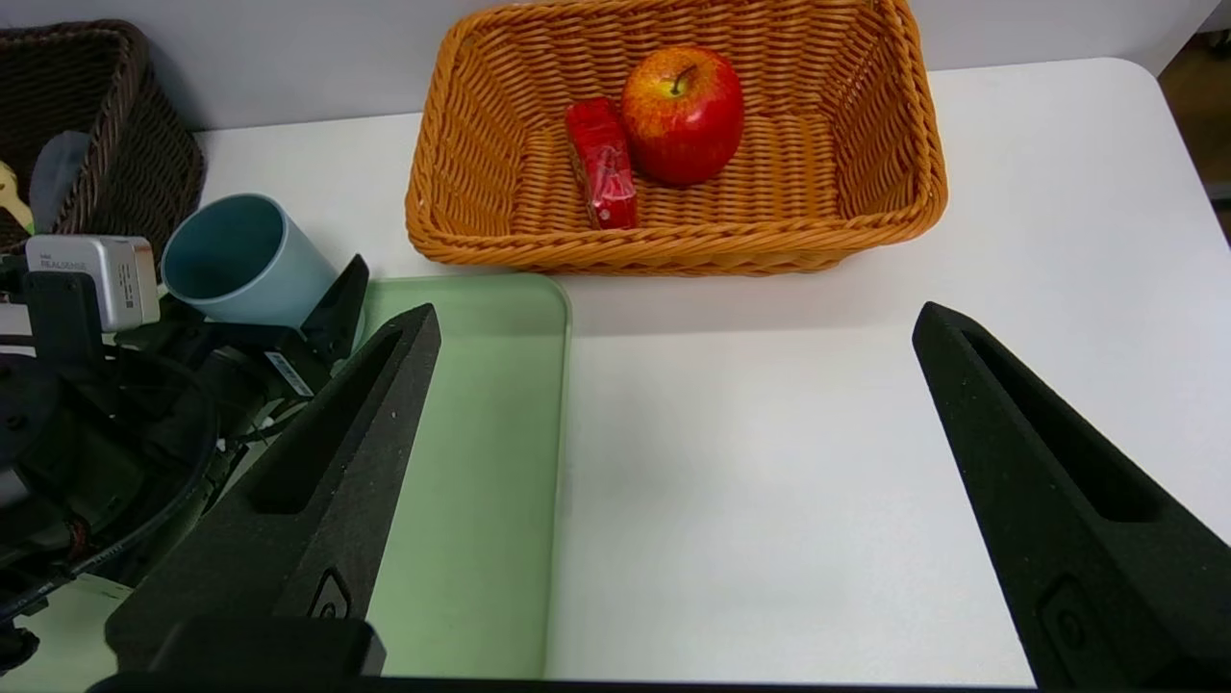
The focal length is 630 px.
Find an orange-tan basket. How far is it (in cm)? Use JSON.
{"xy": [827, 191], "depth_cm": 41.8}
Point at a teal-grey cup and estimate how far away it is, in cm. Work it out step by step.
Location: (219, 251)
Edges: (186, 219), (309, 312)
Size in the image = √((309 - 186)² + (312 - 219)²) = 154 px
Actual size ≈ 8.1 cm
Depth = focal length × actual size / size in the image = 630 × 8.1 / 154 = 33.1 cm
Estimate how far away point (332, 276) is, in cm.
38.7
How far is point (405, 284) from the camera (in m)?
0.438
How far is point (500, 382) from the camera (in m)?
0.404
